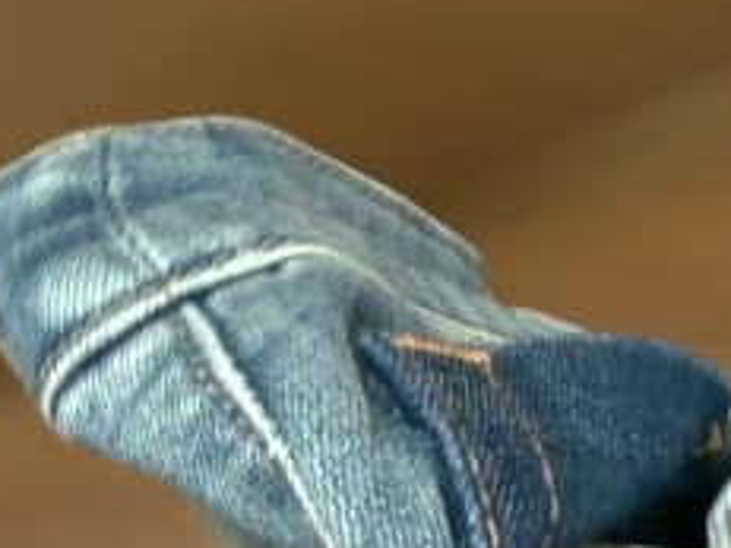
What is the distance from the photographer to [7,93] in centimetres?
39.8

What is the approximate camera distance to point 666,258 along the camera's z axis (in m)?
0.58

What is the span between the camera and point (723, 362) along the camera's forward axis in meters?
0.54

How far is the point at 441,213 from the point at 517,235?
48 mm

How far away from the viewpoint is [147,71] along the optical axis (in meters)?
0.42

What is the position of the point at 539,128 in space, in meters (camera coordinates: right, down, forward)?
(0.102, -0.085, 0.591)

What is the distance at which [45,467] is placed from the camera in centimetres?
56.2

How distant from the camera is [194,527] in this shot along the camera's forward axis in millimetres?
531

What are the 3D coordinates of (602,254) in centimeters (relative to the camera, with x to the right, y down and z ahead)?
(13.6, -1.1, 58.4)

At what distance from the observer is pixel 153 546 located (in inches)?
20.82

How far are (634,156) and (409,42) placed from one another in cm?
20.6

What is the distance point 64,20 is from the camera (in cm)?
37.5

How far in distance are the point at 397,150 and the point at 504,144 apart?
76 mm

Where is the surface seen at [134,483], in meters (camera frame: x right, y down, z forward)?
(-0.120, 0.108, 0.549)

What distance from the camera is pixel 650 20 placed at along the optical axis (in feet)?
1.80
